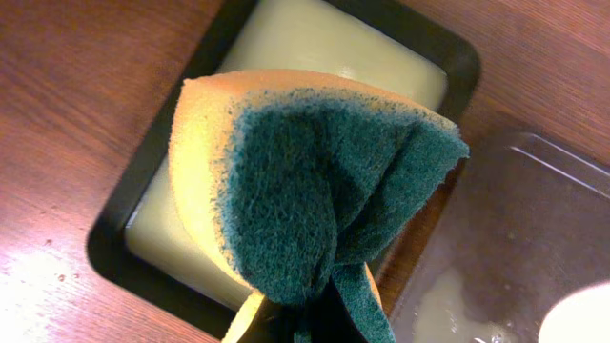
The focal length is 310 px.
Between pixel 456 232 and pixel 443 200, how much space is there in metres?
0.029

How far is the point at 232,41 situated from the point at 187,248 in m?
0.171

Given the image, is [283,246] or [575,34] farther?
[575,34]

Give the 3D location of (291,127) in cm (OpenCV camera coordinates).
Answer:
(-0.3, -0.9, 6.5)

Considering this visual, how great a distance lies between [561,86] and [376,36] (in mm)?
173

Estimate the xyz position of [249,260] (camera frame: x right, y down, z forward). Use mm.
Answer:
(-12, 19, 67)

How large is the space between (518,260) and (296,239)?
10.93 inches

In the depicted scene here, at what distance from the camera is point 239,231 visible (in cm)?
6.4

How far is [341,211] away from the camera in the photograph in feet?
0.254

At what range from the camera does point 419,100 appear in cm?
26.3

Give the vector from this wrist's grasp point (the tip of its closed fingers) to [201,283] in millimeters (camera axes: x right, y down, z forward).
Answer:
(-83, 55, 151)

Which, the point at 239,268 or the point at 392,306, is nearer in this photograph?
the point at 239,268

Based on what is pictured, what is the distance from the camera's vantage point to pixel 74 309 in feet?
0.808

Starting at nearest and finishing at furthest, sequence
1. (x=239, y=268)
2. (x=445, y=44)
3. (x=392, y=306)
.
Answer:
(x=239, y=268) < (x=445, y=44) < (x=392, y=306)

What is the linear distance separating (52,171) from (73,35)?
11.2 centimetres

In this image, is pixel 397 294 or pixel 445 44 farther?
pixel 397 294

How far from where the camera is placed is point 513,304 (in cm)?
26.4

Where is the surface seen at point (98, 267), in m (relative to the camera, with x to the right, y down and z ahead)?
(-0.141, 0.065, 0.209)

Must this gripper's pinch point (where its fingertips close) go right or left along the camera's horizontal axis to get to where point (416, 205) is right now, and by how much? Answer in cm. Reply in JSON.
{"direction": "right", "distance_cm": 3.1}

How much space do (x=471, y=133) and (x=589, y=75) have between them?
123 millimetres

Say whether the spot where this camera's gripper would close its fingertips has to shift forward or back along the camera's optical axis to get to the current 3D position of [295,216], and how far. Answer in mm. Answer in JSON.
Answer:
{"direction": "back", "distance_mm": 27}

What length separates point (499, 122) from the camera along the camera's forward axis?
0.269 meters

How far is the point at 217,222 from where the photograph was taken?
2.51 inches

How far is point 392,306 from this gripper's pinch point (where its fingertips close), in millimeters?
195

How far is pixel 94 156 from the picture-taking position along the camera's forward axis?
0.250 m

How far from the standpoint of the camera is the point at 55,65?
250 mm

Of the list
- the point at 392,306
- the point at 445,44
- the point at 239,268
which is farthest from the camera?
the point at 392,306
